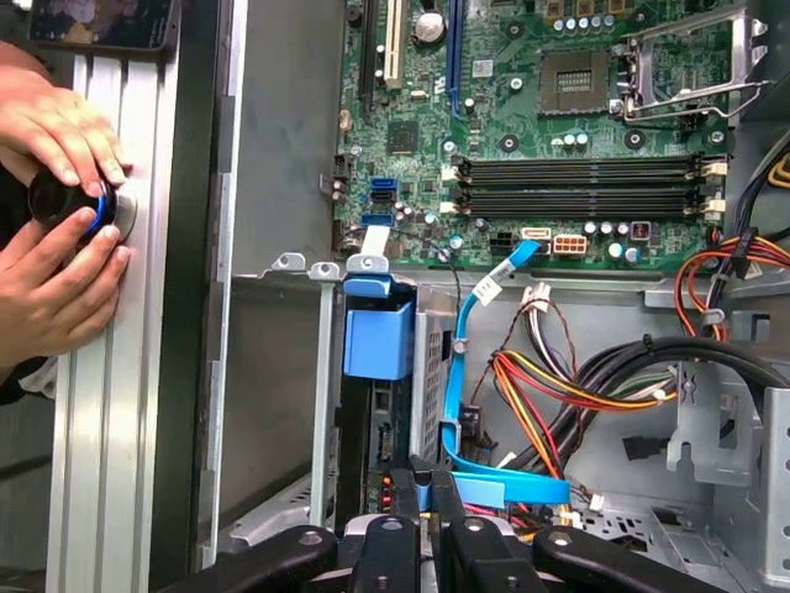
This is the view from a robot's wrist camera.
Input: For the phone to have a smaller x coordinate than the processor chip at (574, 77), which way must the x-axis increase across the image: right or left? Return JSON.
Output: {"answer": "right"}
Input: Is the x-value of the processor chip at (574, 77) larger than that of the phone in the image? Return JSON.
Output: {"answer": "yes"}
